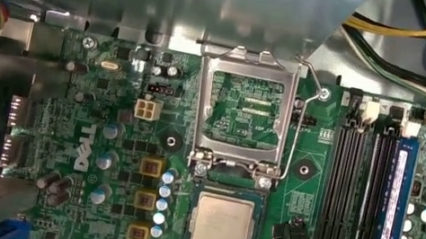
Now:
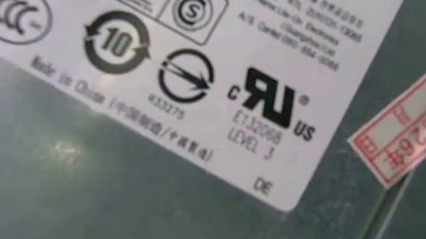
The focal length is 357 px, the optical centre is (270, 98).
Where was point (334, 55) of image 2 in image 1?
out of view
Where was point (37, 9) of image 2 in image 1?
out of view
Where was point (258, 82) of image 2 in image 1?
out of view
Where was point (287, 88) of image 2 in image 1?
out of view
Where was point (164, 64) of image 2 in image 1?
out of view
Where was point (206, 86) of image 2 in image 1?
out of view
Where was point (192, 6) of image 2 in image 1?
out of view
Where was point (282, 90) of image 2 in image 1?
out of view
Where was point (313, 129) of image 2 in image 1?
out of view
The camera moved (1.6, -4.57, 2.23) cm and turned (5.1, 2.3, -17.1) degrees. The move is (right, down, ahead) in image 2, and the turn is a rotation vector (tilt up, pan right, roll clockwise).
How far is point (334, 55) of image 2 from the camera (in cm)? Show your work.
In image 1: out of view, so can't triangulate
Estimated depth ≈ 3.9 cm
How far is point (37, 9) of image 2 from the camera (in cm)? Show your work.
In image 1: out of view, so can't triangulate
Estimated depth ≈ 3.8 cm
